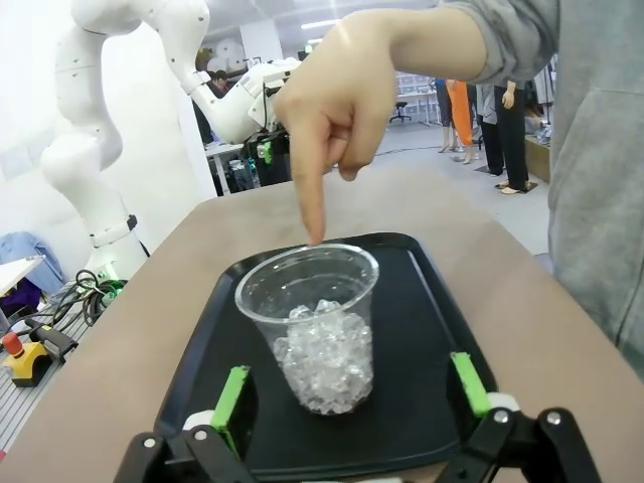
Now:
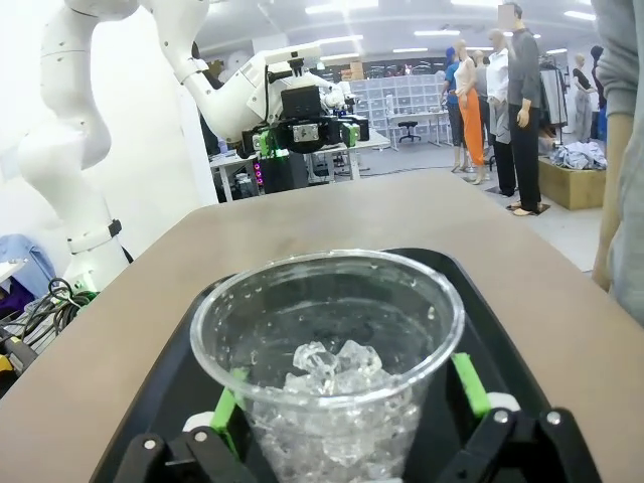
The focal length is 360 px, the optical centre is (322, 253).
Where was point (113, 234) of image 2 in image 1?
[131, 228]
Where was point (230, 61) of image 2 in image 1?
[219, 49]
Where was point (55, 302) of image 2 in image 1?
[81, 291]
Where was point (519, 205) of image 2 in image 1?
[507, 184]
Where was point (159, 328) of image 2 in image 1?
[190, 304]
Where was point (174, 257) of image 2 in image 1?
[191, 246]
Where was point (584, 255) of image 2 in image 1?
hidden
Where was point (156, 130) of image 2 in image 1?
[154, 125]
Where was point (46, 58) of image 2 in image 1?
[61, 74]
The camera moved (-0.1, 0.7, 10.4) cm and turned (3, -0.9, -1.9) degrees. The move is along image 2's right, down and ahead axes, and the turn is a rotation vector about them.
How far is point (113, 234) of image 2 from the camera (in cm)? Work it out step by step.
In image 1: (131, 228)
Lens distortion: too large to triangulate
Depth by eye ~ 63.8 cm
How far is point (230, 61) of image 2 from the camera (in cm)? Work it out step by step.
In image 1: (219, 49)
Lens distortion: too large to triangulate
Depth by eye ~ 482.3 cm
